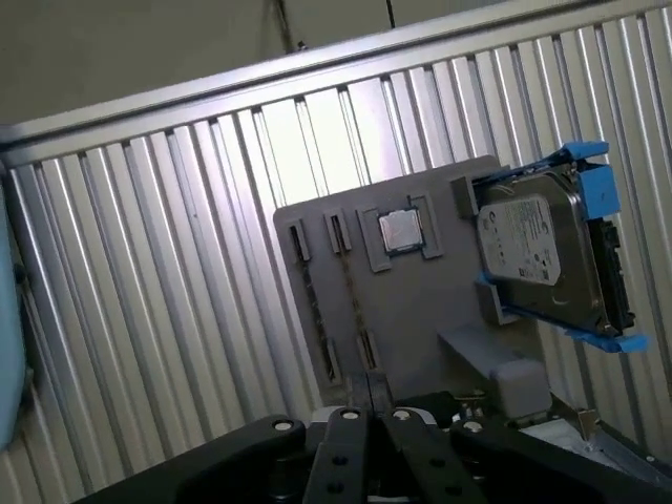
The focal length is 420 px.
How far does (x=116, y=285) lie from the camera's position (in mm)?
370

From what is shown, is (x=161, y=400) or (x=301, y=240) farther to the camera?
(x=161, y=400)

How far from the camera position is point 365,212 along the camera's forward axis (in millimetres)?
359

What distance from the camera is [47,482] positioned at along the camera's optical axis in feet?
1.234

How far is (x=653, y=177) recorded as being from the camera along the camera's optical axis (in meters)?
0.379

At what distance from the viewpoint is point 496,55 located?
369 mm

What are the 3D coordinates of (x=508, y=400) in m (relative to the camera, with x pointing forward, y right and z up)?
(0.239, 0.100, -0.084)

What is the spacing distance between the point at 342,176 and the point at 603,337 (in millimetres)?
232

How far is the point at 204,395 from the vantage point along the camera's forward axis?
0.377 meters

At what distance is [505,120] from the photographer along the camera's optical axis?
0.375 metres

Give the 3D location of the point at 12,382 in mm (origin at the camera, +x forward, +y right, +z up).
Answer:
(336, -265, -103)

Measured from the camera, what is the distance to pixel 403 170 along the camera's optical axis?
371mm

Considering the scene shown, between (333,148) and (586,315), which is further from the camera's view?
(333,148)

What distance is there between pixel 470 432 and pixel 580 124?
14.47 inches

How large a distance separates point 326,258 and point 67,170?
24.2 cm

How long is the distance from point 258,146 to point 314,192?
6.4 centimetres

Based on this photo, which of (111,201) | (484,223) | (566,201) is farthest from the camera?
(111,201)

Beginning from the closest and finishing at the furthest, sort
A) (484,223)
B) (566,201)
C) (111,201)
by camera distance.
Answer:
(566,201)
(484,223)
(111,201)

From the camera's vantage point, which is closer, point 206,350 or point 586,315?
point 586,315

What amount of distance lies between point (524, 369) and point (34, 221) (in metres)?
0.411

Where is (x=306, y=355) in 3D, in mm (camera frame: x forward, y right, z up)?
(379, -28, -90)

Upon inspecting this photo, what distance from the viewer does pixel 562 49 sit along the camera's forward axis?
0.372 meters

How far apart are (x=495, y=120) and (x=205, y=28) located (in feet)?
2.652
